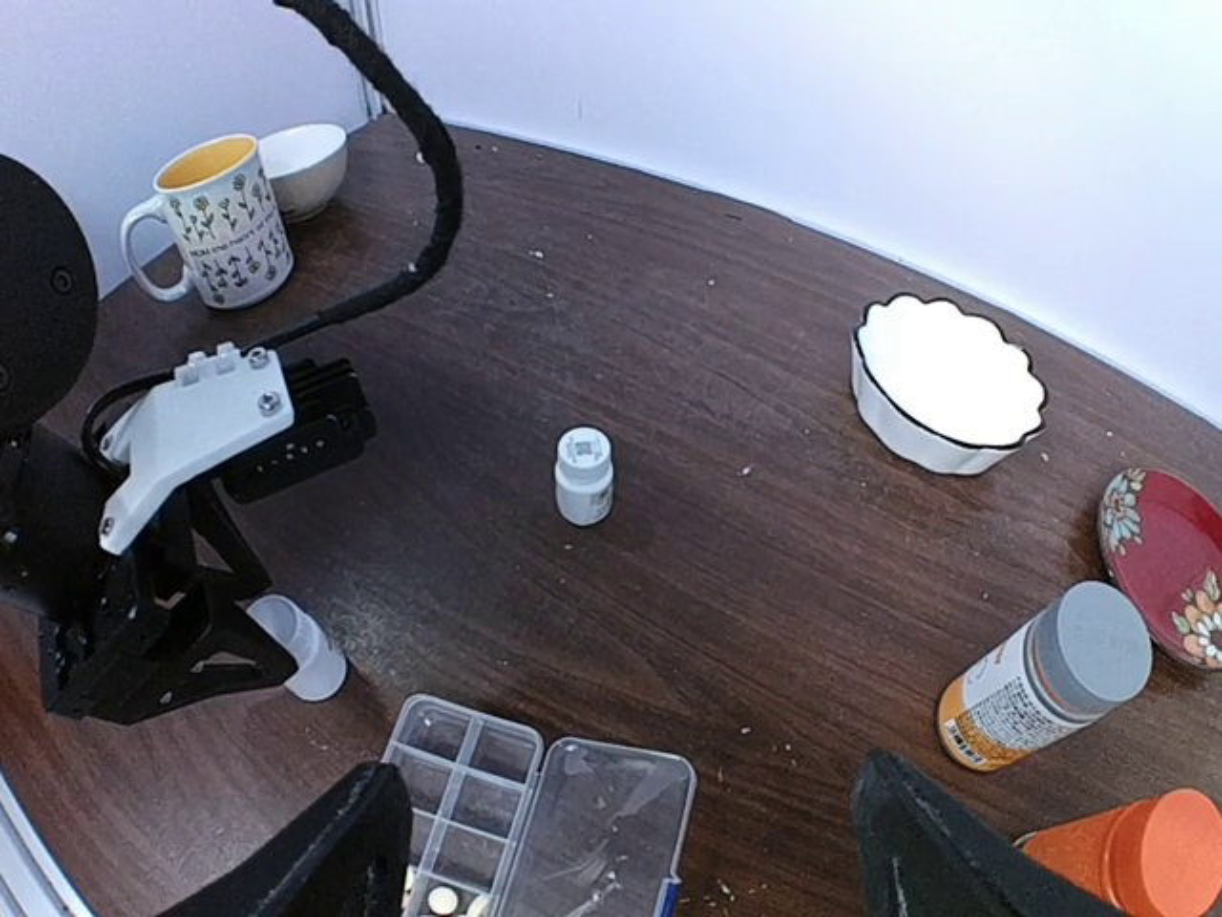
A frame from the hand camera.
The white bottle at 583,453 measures 2.8 cm across.
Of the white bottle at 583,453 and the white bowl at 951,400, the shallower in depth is the white bottle.
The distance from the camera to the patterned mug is 37.3 cm.
